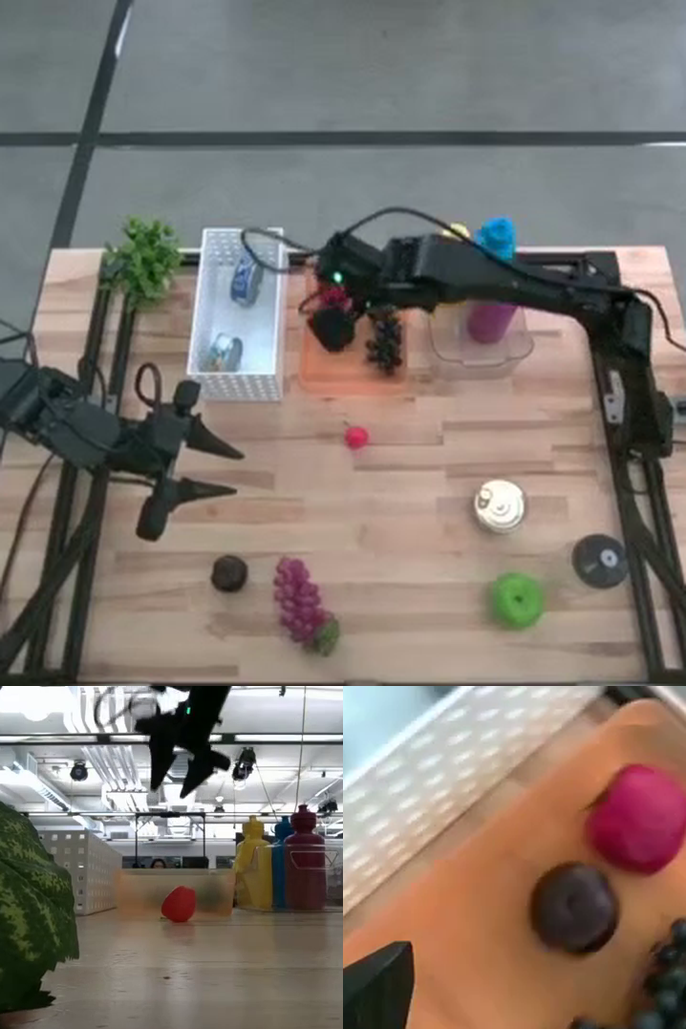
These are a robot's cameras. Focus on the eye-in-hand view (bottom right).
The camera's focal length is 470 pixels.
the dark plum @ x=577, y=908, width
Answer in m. 0.051 m
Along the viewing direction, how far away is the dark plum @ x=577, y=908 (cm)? 26.6 cm
